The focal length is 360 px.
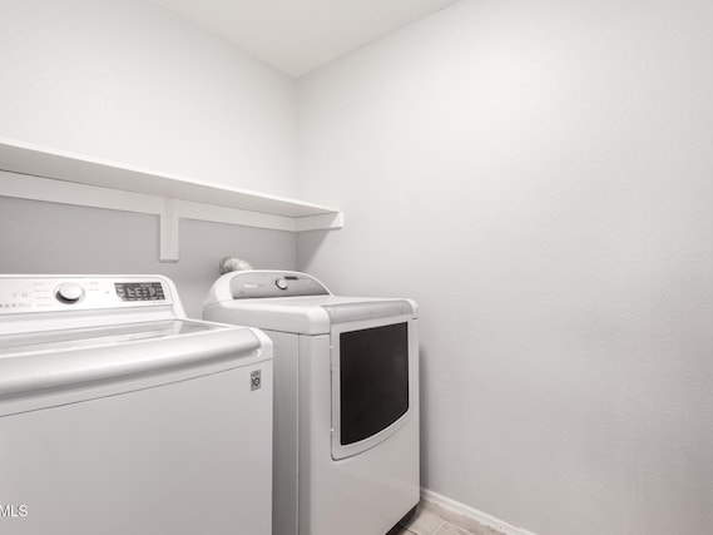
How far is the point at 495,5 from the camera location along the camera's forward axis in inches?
63.3

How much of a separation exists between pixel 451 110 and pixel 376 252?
78cm

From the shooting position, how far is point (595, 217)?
1.39 metres

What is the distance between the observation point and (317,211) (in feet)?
6.85

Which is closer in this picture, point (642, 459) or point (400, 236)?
point (642, 459)

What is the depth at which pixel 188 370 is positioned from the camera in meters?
0.83

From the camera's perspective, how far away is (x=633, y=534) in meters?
1.31

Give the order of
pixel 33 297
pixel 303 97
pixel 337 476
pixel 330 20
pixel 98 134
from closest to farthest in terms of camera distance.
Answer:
1. pixel 33 297
2. pixel 337 476
3. pixel 98 134
4. pixel 330 20
5. pixel 303 97

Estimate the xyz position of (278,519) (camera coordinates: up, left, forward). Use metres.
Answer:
(-0.85, 0.26, 1.21)

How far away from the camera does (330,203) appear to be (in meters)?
2.18

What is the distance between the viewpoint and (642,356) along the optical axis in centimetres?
131

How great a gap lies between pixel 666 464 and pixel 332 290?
157cm

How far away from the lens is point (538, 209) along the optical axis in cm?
151

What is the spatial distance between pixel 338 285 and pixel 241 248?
595 millimetres

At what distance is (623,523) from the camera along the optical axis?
1328 millimetres

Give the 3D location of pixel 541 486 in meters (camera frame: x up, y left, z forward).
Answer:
(-0.87, -0.73, 1.48)

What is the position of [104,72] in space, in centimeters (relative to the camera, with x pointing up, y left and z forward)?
(83, 107, 148)

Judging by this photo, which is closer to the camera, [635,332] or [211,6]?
[635,332]

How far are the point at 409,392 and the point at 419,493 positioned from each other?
0.48 m

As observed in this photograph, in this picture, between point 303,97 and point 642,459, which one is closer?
point 642,459

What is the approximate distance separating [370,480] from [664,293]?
1.22 meters

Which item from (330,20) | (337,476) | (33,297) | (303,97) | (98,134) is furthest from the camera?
(303,97)

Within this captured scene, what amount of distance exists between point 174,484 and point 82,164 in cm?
105
